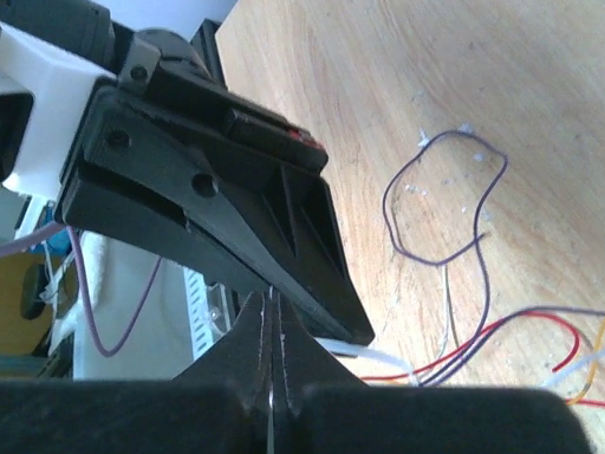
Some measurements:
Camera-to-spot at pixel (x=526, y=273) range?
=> Around 0.255 metres.
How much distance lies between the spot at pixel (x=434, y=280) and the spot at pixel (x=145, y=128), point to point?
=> Around 0.206 metres.
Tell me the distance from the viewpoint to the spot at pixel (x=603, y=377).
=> Around 0.217 metres.
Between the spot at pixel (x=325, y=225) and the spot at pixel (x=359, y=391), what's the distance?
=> Around 0.167 metres.
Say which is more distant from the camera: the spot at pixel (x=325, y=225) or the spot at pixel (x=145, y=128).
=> The spot at pixel (x=325, y=225).
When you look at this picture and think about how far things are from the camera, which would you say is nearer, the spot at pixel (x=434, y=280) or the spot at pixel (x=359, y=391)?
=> The spot at pixel (x=359, y=391).
